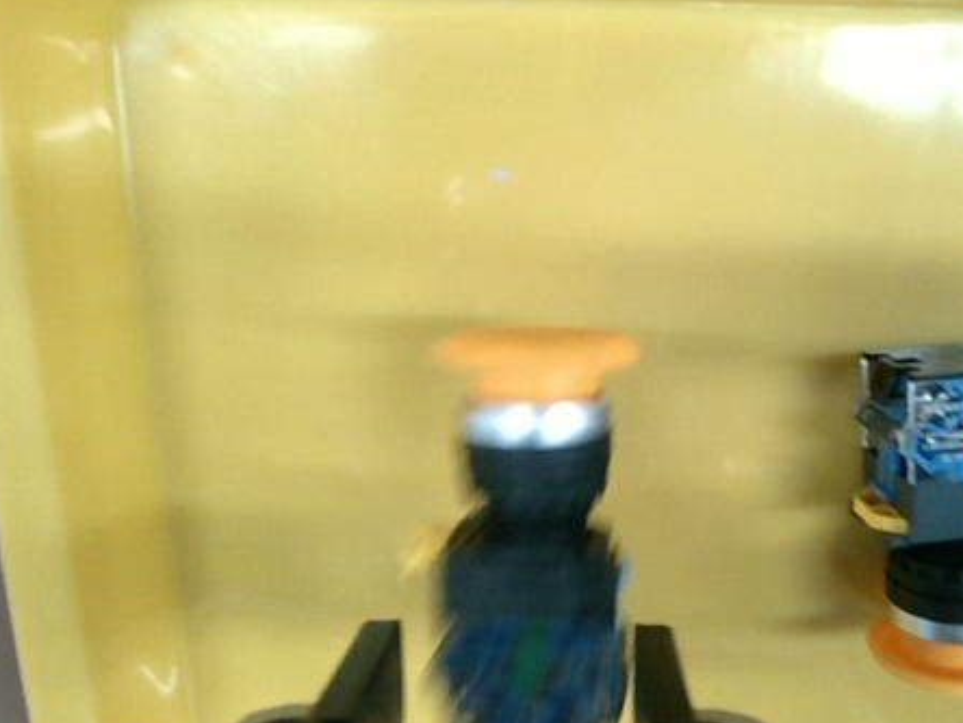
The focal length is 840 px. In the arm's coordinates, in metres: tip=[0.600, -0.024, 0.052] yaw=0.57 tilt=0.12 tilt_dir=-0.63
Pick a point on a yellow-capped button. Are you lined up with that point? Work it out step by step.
Yellow-capped button: pixel (528, 561)
Going straight down, the gripper lands at: (520, 671)
Error right in the picture ≈ 0.002 m
Error up in the picture ≈ 0.021 m
Picture right, in the arm's axes = (cos(yaw), sin(yaw)) = (cos(0.57), sin(0.57)) = (0.842, 0.540)
Picture up, in the arm's axes = (-sin(yaw), cos(yaw)) = (-0.540, 0.842)
Move = error right × picture right + error up × picture up = 0.002 × (0.842, 0.540) + 0.021 × (-0.540, 0.842) = (-0.010, 0.019) m
New position = tip + move = (0.600, -0.024) + (-0.010, 0.019) = (0.590, -0.005) m
Length of the move = √((-0.010)² + 0.019²) = 0.021 m
Lined up (within 0.02 m)? 0.021 ≥ 0.02, so no
